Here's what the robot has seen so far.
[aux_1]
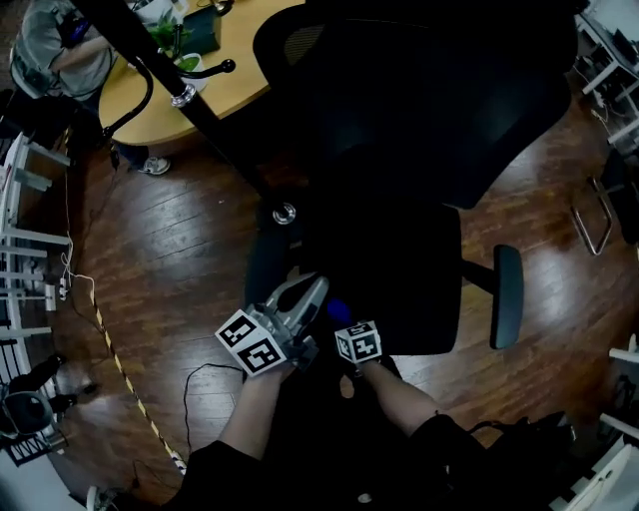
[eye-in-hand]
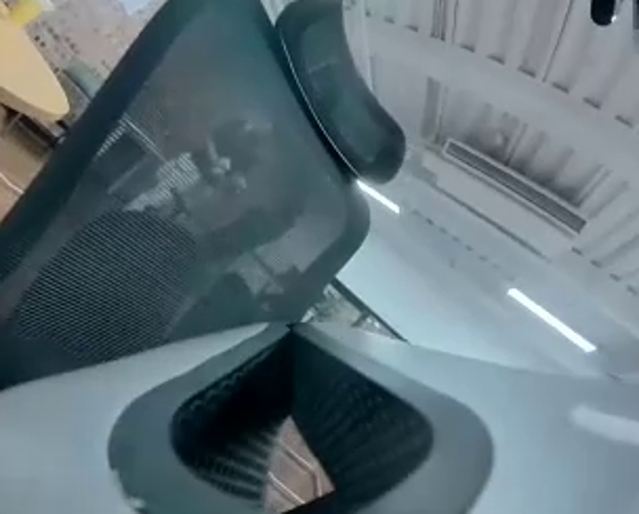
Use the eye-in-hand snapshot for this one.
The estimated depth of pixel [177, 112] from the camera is 27.8 centimetres.
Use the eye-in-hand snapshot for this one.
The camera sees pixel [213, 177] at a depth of 34.4 centimetres.
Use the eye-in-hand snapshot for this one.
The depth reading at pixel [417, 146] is 286.8 centimetres.
